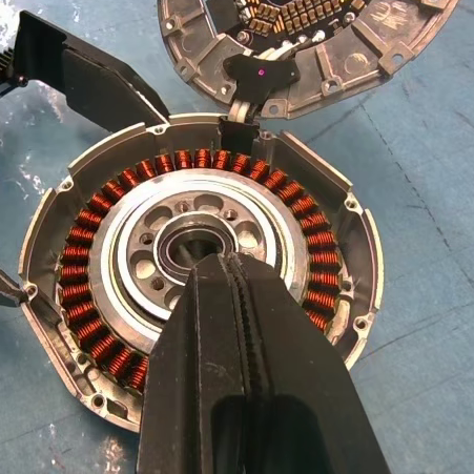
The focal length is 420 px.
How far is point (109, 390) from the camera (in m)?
0.108
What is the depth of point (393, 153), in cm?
16.7
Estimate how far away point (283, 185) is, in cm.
12.6
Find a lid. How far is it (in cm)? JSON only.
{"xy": [354, 24], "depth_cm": 11.3}
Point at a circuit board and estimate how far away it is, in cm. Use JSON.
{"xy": [284, 5], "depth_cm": 12.1}
